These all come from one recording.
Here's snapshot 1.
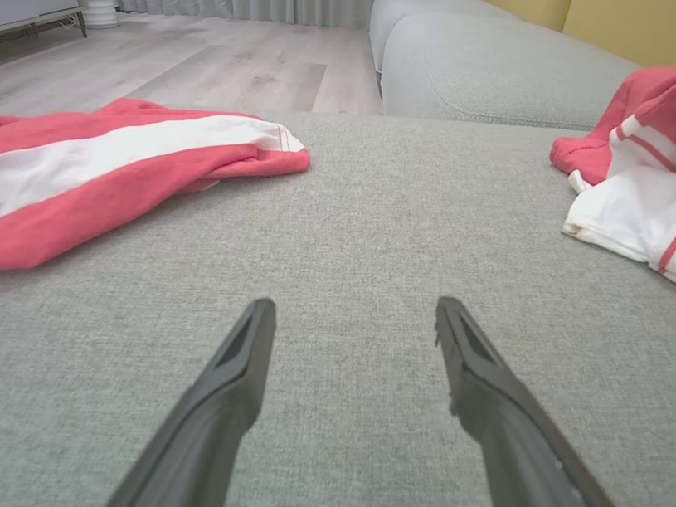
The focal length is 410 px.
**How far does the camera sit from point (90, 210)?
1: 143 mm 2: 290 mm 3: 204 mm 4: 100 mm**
3: 204 mm

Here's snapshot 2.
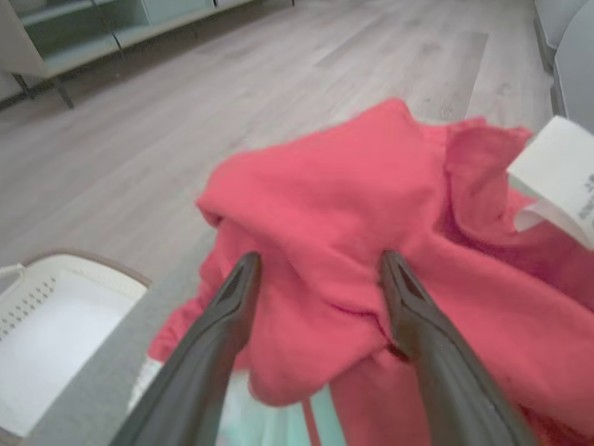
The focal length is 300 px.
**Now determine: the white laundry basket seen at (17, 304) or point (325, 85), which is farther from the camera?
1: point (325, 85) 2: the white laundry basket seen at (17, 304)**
1: point (325, 85)

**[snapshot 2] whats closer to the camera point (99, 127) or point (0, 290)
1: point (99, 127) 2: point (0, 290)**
2: point (0, 290)

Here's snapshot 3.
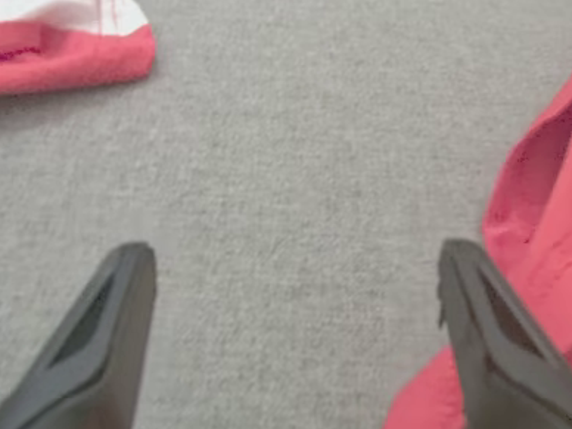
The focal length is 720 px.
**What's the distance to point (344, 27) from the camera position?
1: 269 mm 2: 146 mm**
1: 269 mm

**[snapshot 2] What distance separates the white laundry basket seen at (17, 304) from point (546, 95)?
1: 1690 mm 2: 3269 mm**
1: 1690 mm

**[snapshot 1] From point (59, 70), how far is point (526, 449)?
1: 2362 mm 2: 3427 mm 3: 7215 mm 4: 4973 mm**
1: 2362 mm

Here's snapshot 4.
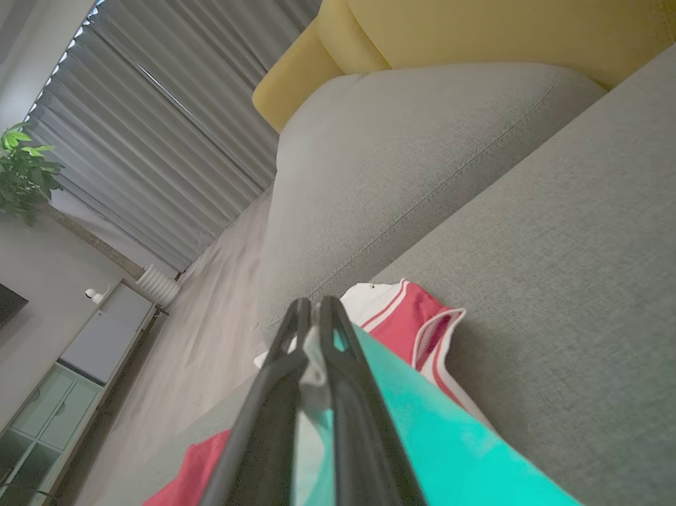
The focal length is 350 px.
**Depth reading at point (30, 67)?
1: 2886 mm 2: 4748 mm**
1: 2886 mm

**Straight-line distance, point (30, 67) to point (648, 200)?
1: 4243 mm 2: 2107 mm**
1: 4243 mm

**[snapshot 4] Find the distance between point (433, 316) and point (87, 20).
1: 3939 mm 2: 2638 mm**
1: 3939 mm

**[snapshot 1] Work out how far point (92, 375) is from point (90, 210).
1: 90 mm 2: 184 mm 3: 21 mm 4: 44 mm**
1: 90 mm

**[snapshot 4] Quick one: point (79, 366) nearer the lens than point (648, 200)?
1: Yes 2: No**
2: No

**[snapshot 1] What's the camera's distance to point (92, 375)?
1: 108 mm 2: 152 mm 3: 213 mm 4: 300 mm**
2: 152 mm

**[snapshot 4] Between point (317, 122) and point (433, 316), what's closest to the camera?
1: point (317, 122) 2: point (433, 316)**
2: point (433, 316)

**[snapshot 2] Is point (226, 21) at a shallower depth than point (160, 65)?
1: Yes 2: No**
2: No

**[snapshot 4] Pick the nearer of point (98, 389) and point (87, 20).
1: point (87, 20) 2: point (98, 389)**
2: point (98, 389)

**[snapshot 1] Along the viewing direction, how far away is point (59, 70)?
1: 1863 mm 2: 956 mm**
1: 1863 mm

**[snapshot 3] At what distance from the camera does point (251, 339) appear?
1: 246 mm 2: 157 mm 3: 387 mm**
2: 157 mm

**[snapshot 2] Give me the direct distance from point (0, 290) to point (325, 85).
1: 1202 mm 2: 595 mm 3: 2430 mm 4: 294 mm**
1: 1202 mm

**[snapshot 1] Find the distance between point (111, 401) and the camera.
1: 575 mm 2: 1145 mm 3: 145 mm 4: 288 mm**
3: 145 mm

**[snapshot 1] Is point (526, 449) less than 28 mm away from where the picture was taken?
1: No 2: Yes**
1: No

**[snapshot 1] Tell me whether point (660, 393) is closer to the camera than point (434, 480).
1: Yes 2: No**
2: No

